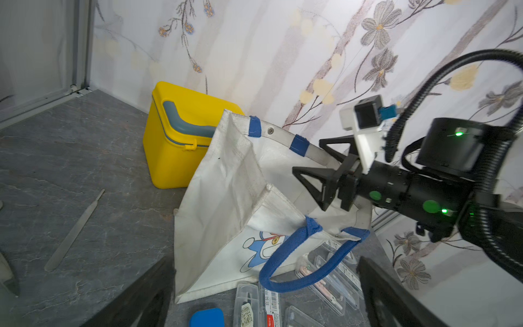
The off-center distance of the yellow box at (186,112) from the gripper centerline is 14 centimetres to the left.
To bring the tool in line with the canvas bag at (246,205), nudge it left.
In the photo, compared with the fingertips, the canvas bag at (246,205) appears higher.
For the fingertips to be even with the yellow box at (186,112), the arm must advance 27 centimetres.
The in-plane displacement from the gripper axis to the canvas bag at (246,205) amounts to 2 centimetres to the left and 5 centimetres down.
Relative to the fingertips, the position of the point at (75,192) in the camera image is higher.
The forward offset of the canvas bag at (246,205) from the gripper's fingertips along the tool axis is 11 centimetres.
